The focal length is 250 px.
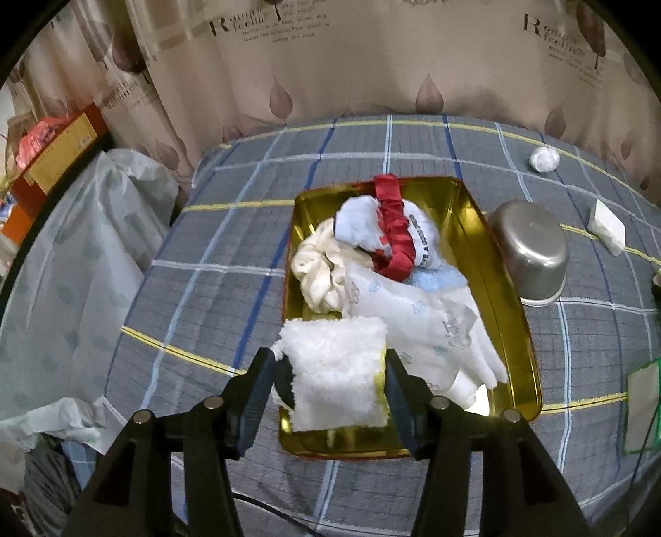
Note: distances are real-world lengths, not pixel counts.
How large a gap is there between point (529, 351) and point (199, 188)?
0.505m

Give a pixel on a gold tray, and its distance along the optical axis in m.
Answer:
(467,215), 0.216 m

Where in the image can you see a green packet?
[643,405]

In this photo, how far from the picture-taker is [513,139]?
302 millimetres

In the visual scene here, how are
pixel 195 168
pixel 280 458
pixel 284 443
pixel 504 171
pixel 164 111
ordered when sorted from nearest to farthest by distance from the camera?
1. pixel 284 443
2. pixel 280 458
3. pixel 504 171
4. pixel 164 111
5. pixel 195 168

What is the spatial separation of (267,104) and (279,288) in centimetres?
41.5

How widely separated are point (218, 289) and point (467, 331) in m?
0.243

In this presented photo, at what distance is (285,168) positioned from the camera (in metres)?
0.361

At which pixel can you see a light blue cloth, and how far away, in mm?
(438, 279), 183 mm

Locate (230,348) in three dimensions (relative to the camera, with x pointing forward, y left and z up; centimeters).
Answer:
(22.3, 9.0, -6.0)

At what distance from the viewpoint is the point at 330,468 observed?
15.7cm

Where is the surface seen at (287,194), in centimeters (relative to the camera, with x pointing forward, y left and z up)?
(32.5, 5.2, 12.1)

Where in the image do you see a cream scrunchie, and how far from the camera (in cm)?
(318, 272), 20.3 cm

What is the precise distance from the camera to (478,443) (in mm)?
59

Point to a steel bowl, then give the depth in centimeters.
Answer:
(531, 252), 17.1 centimeters

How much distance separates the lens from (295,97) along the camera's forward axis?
39.2 cm

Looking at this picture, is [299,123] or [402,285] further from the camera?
[299,123]

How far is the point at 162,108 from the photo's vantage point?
12.95 inches

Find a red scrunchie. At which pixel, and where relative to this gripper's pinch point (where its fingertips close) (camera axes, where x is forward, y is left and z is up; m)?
(395, 231), offset (0.048, -0.051, 0.074)

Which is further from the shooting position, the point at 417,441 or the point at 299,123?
the point at 299,123

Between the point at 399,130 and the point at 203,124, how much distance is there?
39.5 centimetres

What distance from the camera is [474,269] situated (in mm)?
210

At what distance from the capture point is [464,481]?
40 mm
